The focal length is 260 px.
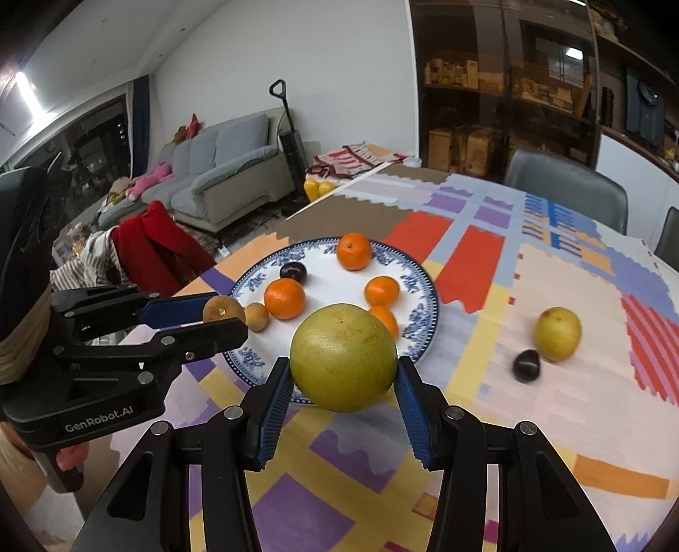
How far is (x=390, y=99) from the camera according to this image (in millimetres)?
1256

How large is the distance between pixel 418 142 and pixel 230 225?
1.611 metres

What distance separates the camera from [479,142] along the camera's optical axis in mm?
976

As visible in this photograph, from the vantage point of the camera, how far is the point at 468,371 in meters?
0.192

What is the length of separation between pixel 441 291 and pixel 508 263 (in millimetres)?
115

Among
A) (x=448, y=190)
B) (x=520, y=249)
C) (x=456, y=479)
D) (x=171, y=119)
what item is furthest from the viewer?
(x=171, y=119)

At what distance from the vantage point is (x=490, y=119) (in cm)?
87.5

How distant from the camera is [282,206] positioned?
6.986ft

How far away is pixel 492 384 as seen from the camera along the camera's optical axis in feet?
0.586

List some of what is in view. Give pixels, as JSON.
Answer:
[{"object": "ceiling light", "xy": [29, 96]}]

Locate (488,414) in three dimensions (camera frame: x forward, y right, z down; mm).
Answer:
(161, 110, 92)

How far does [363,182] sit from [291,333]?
40.2cm

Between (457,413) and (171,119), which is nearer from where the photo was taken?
(457,413)

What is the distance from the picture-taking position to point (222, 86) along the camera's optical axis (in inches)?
72.20

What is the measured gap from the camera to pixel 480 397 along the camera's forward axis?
0.173 metres

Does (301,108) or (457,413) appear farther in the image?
(301,108)

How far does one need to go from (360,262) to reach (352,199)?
221 millimetres

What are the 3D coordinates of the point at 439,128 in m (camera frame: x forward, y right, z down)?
(1.058, 0.481, -0.821)
